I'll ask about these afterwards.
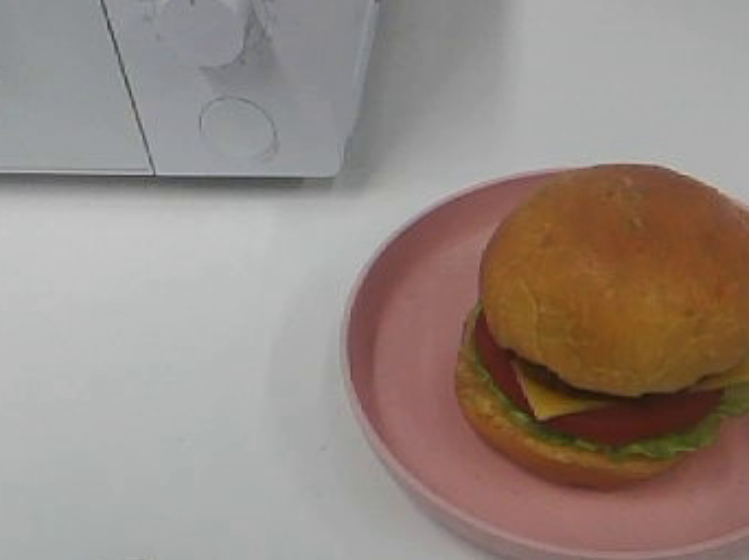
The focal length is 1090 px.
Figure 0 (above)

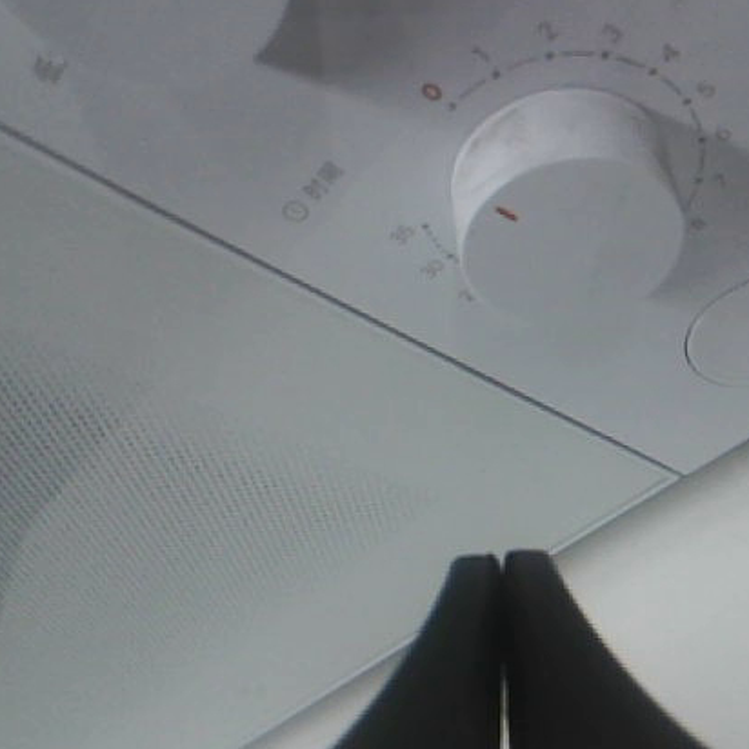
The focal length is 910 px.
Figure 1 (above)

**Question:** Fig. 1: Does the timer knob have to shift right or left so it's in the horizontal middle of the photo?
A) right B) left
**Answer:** B)

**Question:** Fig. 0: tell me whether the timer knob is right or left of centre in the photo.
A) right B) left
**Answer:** B)

